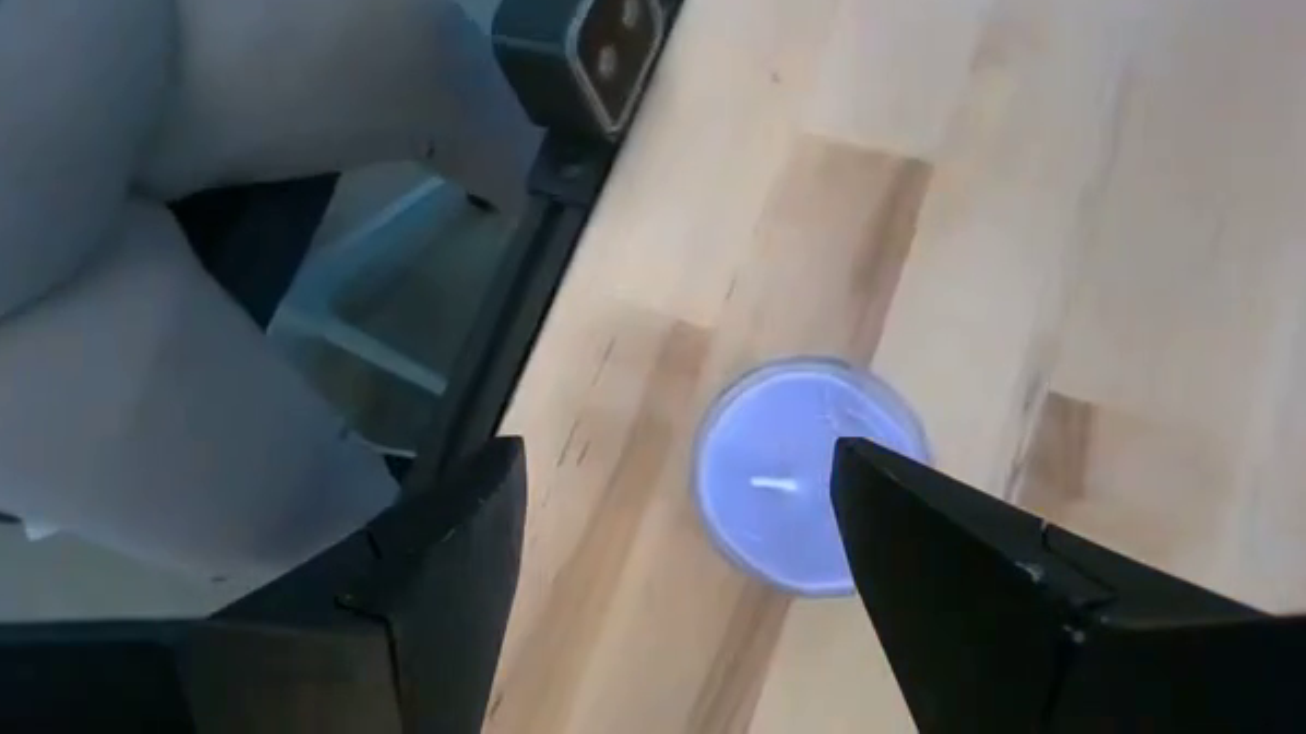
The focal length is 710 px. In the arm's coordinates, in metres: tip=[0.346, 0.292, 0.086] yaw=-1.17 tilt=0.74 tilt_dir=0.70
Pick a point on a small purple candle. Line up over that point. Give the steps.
Small purple candle: at (804, 479)
Going straight down, the gripper lands at: (734, 504)
Gap right in the picture ≈ 0.016 m
Gap up in the picture ≈ 0.005 m
Picture right, in the arm's axes = (cos(yaw), sin(yaw)) = (cos(-1.17), sin(-1.17)) = (0.390, -0.921)
Picture up, in the arm's axes = (-sin(yaw), cos(yaw)) = (0.921, 0.390)
Move = gap right × picture right + gap up × picture up = 0.016 × (0.390, -0.921) + 0.005 × (0.921, 0.390) = (0.011, -0.013) m
New position = tip + move = (0.346, 0.292) + (0.011, -0.013) = (0.357, 0.279) m
Distance to move = √(0.011² + (-0.013)²) = 0.017 m
Already lined up (within 0.02 m)? 0.017 < 0.02, so yes
